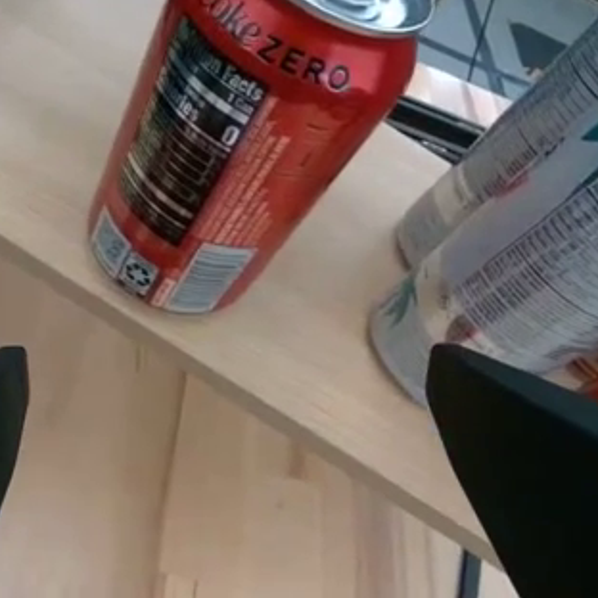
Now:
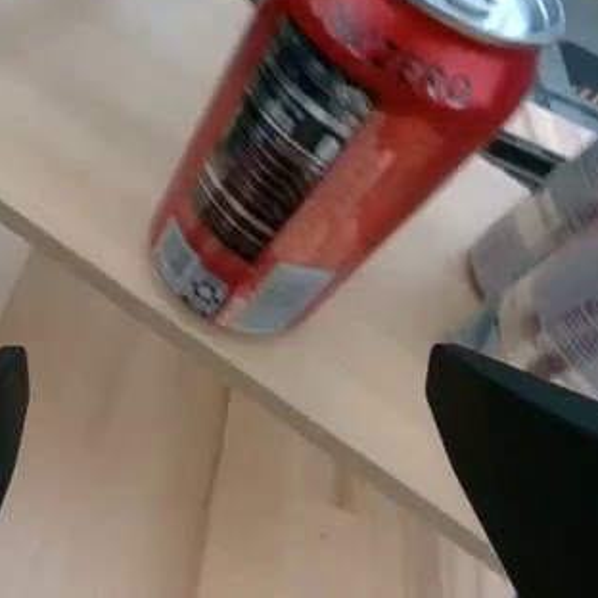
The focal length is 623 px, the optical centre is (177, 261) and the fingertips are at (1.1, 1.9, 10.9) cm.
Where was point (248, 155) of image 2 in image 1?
[163, 145]
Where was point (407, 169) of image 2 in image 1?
[305, 152]
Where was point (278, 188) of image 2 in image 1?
[193, 175]
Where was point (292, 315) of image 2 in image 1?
[221, 292]
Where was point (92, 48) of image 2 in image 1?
[30, 47]
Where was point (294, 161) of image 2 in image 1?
[203, 149]
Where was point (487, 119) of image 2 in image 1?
[375, 103]
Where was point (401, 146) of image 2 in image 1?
[294, 131]
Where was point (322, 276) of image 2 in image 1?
[246, 255]
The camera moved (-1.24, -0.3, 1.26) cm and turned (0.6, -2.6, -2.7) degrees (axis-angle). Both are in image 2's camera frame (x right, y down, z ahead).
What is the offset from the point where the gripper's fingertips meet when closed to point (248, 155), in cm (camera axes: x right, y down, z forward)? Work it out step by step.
In image 1: (163, 145)
Lens distortion: small
Corrected for the turn = (163, 145) rotated by (-0.6, 2.6, 2.7) degrees = (197, 152)
Parallax in x = 197 − 248 = -51 px
Pixels from centre = 197 − 177 = 20 px
Depth = (focal length × move right − pixels from centre × move ahead) / parallax = (623 × (-1.24) − 20 × 1.26) / (-51) = (-772.52 − 25.2) / (-51) = -797.72 / (-51) = 15.6 cm
Right of the camera = (x − centre x) × depth / focal length = (248 − 177) × 15.6 / 623 = 1.8 cm
Down from the camera = (y − centre y) × depth / focal length = (155 − 261) × 15.6 / 623 = -2.7 cm
Offset = (right, down, depth) − fingertips = (1.8, -2.7, 15.6) − (1.1, 1.9, 10.9) = (0.7, -4.6, 4.7) cm
Between the fingers? no
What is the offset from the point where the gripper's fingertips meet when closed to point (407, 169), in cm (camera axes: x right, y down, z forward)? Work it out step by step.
In image 1: (305, 152)
Lens distortion: small
Corrected for the turn = (305, 152) rotated by (-0.6, 2.6, 2.7) degrees = (339, 164)
Parallax in x = 339 − 407 = -68 px
Pixels from centre = 339 − 177 = 162 px
Depth = (focal length × move right − pixels from centre × move ahead) / parallax = (623 × (-1.24) − 162 × 1.26) / (-68) = (-772.52 − 204.12) / (-68) = -976.64 / (-68) = 14.4 cm
Right of the camera = (x − centre x) × depth / focal length = (407 − 177) × 14.4 / 623 = 5.3 cm
Down from the camera = (y − centre y) × depth / focal length = (169 − 261) × 14.4 / 623 = -2.1 cm
Offset = (right, down, depth) − fingertips = (5.3, -2.1, 14.4) − (1.1, 1.9, 10.9) = (4.2, -4.0, 3.5) cm
Between the fingers? no
